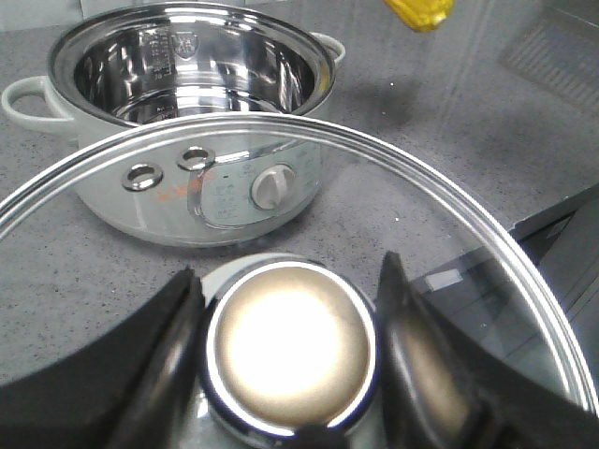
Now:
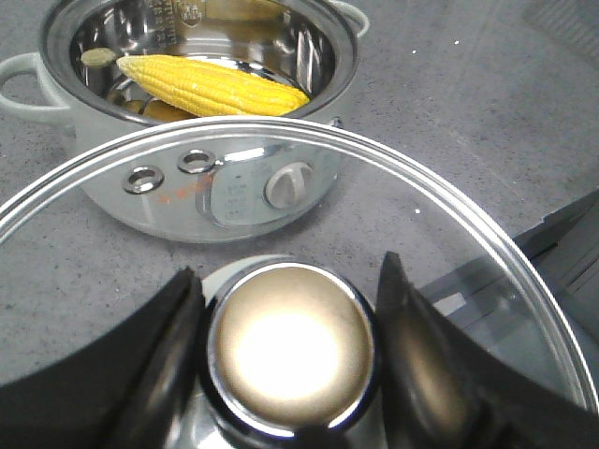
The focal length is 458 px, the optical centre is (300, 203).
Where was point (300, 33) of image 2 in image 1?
[282, 64]
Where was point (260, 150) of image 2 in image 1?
[245, 152]
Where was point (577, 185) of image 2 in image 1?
[546, 196]
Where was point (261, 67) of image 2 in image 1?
[247, 95]
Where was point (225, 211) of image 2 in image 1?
[214, 211]
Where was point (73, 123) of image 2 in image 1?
[76, 134]
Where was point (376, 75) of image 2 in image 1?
[357, 104]
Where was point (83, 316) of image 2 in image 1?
[80, 315]
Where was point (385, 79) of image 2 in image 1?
[365, 108]
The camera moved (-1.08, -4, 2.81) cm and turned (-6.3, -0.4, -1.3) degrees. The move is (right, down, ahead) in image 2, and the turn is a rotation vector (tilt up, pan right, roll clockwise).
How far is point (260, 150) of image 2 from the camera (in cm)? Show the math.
In image 1: (245, 152)
Lens distortion: small
Corrected for the turn = (245, 152) rotated by (6.3, 0.4, 1.3) degrees = (249, 99)
Parallax in y = 99 - 150 = -51 px
Pixels from centre = 99 - 203 = -104 px
Depth = (focal length · move down - pixels from centre · move ahead) / parallax = (458 · (-4) - (-104) · 2.81) / (-51) = (-1832 - (-292.24)) / (-51) = -1539.76 / (-51) = 30.2 cm
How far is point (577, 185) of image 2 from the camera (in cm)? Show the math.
In image 1: (546, 196)
Lens distortion: small
Corrected for the turn = (546, 196) rotated by (6.3, 0.4, 1.3) degrees = (553, 151)
Parallax in y = 151 - 185 = -34 px
Pixels from centre = 151 - 203 = -52 px
Depth = (focal length · move down - pixels from centre · move ahead) / parallax = (458 · (-4) - (-52) · 2.81) / (-34) = (-1832 - (-146.12)) / (-34) = -1685.88 / (-34) = 49.6 cm
